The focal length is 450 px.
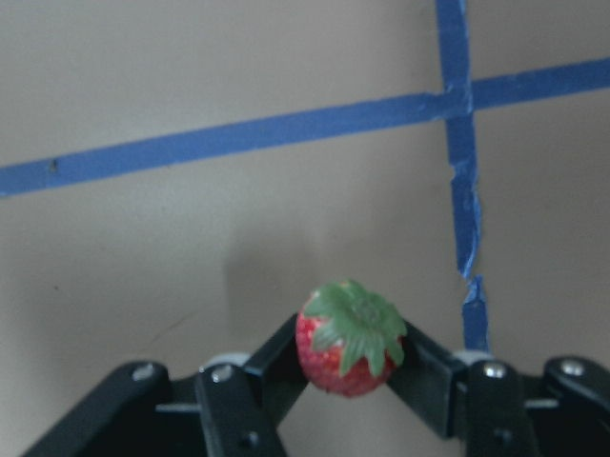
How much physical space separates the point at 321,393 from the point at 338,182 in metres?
0.08

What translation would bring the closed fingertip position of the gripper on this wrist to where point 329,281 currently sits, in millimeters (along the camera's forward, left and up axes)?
(4, 5, 19)

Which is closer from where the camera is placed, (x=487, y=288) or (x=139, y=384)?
(x=139, y=384)

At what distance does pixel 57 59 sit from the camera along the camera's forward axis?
142 mm

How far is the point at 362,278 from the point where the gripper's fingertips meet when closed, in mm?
21

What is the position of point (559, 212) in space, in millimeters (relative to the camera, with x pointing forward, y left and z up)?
(161, -89, 5)

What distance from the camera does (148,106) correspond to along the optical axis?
147mm

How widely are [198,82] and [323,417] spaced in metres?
0.13

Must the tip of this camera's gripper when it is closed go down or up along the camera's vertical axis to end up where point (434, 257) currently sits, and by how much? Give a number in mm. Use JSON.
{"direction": "up", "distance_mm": 28}

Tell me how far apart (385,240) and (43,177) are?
0.12 m

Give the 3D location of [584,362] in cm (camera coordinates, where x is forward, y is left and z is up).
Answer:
(11.0, -6.7, -3.3)

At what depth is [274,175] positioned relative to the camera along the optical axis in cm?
15.4

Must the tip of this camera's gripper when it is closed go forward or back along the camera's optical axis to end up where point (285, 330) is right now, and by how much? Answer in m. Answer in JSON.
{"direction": "back", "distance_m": 0.022}

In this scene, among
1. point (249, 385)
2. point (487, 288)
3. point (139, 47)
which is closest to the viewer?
point (249, 385)

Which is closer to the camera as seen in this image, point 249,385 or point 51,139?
point 249,385

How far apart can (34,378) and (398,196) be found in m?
0.15

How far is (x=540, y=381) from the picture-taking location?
10.4 centimetres

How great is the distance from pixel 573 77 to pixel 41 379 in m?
0.22

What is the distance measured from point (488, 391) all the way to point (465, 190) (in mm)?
80

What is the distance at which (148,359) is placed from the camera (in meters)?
0.17

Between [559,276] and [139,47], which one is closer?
[139,47]

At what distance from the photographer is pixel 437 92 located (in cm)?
14.9

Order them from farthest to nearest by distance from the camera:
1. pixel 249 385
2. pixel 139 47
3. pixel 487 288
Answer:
1. pixel 487 288
2. pixel 139 47
3. pixel 249 385

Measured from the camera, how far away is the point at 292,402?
0.12m

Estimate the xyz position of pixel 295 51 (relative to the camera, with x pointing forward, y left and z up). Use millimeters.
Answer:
(145, 5, 57)

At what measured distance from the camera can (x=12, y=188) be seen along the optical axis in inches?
5.95

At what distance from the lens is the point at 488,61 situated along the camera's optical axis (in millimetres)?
148
